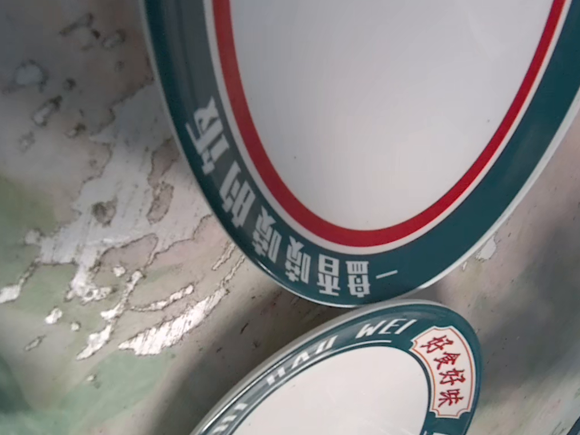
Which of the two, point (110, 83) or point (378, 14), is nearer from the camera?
point (110, 83)

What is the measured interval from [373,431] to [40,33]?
196 millimetres

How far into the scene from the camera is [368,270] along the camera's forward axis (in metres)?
0.139

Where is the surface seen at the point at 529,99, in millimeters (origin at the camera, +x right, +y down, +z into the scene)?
(94, -41, 169)

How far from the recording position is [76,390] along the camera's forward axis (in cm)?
10.2

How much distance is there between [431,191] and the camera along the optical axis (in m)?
0.158

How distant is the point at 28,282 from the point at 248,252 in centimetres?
5.4

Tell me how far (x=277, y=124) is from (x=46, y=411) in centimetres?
9.9

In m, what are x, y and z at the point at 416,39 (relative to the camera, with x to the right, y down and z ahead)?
(0.039, -0.051, 0.136)

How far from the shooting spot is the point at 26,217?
8.5 centimetres

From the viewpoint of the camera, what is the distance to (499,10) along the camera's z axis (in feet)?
0.505

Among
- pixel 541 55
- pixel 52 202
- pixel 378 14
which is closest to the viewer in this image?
pixel 52 202

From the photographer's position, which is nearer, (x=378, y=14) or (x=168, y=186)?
(x=168, y=186)

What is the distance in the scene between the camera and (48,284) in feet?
0.298

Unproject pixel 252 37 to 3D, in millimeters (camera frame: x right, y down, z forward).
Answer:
(-10, -39, 100)

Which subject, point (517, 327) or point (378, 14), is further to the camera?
point (517, 327)

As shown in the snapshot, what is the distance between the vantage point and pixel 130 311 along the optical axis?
106mm

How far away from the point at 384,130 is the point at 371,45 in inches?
1.03

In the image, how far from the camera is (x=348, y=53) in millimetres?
122

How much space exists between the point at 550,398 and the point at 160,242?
1.734ft

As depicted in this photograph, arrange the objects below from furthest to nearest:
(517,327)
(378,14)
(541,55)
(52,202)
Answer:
(517,327) > (541,55) > (378,14) > (52,202)

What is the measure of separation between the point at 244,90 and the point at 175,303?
0.195 feet

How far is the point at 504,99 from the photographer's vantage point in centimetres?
16.6
